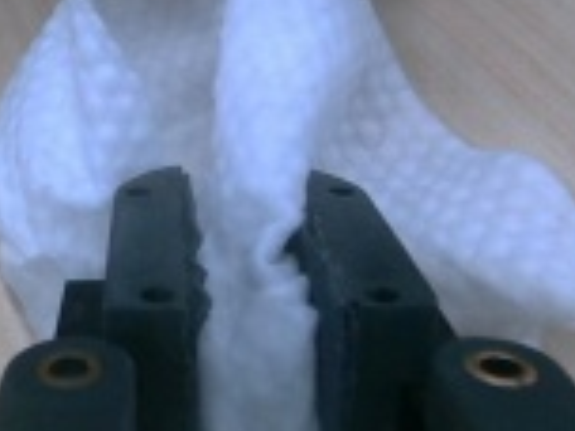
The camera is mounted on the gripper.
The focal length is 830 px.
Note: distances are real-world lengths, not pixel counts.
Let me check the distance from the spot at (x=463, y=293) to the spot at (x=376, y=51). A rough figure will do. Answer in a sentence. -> As the crow flies, the spot at (x=463, y=293) to the spot at (x=376, y=51) is 3 cm.
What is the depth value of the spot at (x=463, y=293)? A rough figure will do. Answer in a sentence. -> Seen from the camera, the spot at (x=463, y=293) lies at a depth of 9 cm.
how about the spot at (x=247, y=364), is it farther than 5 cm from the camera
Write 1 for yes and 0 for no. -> 1
